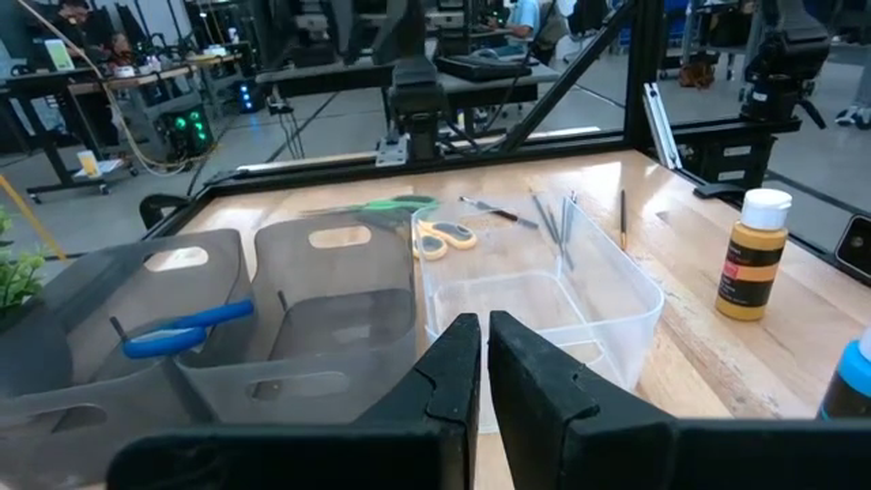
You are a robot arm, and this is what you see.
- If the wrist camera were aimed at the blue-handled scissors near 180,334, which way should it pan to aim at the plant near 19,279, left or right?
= left
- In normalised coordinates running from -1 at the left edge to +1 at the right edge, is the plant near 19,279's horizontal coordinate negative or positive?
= negative
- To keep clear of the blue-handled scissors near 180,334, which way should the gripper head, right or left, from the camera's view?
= right
